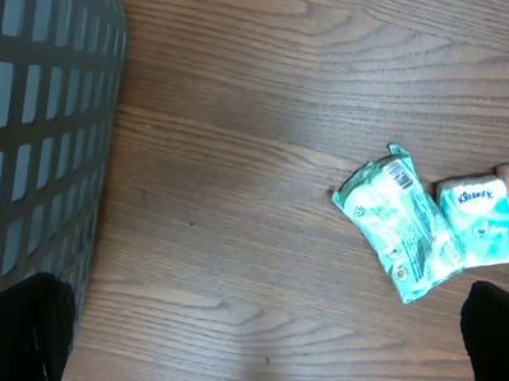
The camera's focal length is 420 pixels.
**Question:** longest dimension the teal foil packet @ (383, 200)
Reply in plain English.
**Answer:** A ruler laid along the teal foil packet @ (383, 200) would read about 116 mm.

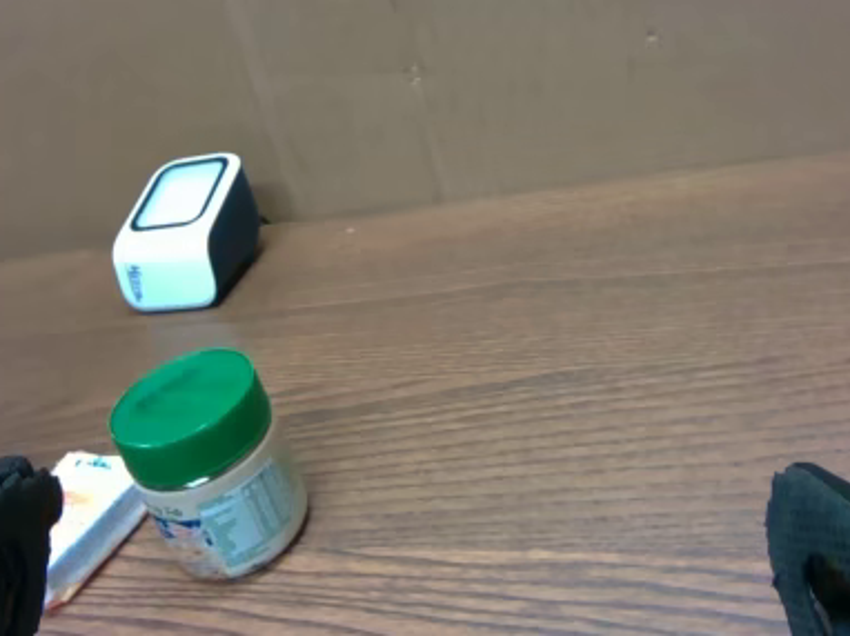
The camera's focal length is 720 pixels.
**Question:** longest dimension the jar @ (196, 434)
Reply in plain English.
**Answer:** A ruler laid along the jar @ (196, 434) would read about 102 mm.

